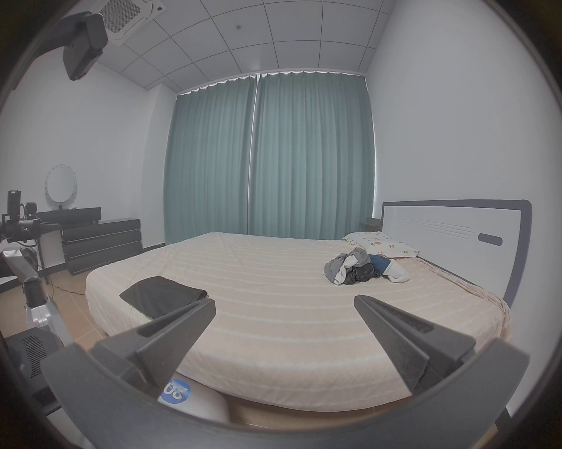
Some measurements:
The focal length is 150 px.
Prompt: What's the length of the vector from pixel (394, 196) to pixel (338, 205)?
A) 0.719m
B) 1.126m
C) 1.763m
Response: A) 0.719m

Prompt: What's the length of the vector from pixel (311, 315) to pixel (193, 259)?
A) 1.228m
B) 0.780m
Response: B) 0.780m

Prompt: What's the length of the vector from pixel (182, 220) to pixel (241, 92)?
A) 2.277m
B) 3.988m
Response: A) 2.277m

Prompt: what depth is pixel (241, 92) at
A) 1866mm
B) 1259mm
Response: A) 1866mm

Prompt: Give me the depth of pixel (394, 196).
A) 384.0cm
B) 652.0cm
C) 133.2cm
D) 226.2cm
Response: C) 133.2cm

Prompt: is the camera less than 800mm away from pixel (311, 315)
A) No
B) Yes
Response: B) Yes

